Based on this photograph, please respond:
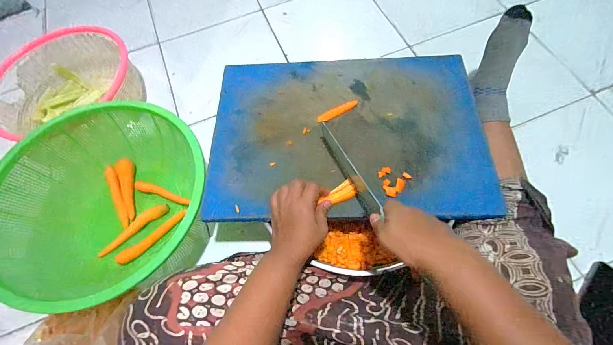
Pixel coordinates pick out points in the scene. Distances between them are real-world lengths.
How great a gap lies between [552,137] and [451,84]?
0.323 m

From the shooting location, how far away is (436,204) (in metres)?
0.446

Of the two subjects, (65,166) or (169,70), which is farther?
(169,70)

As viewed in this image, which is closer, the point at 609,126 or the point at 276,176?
the point at 276,176

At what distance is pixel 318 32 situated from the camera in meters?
0.820

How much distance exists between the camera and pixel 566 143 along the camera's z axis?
627 millimetres

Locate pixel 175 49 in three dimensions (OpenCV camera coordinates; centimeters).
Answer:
(-35.3, -33.2, 77.8)

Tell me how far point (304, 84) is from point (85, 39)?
1.854 ft

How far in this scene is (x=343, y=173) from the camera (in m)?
0.475

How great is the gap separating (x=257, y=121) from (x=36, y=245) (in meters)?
0.489

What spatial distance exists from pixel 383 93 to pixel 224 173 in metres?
0.323

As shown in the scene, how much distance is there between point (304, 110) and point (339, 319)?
0.350m

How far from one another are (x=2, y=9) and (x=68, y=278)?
34.24 inches

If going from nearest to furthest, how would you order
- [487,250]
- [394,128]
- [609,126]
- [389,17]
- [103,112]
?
[487,250], [394,128], [103,112], [609,126], [389,17]

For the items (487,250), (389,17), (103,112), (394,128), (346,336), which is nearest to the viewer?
(346,336)

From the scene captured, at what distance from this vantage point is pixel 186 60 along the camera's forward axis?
0.763 m

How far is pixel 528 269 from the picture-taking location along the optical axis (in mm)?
375

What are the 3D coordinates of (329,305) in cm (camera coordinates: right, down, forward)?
(3.4, 20.0, 43.4)

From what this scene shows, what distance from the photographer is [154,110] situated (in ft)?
1.844

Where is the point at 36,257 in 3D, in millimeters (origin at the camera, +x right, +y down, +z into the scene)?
(-511, 161, 546)

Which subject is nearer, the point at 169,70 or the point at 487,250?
the point at 487,250

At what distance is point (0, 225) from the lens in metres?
0.500

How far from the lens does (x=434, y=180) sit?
1.519 ft
